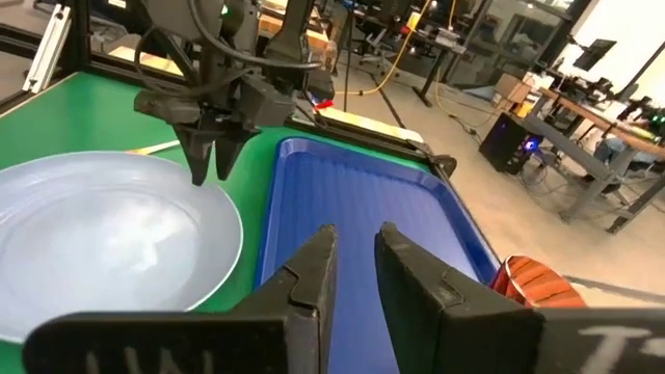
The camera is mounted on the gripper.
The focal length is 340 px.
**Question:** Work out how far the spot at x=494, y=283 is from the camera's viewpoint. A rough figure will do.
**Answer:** 374 millimeters

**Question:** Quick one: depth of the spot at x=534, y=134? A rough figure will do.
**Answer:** 3316 millimeters

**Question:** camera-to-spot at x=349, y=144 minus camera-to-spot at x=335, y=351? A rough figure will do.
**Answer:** 397 millimeters

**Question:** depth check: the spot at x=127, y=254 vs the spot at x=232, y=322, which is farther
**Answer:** the spot at x=127, y=254

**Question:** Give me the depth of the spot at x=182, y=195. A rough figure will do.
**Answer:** 426 millimeters

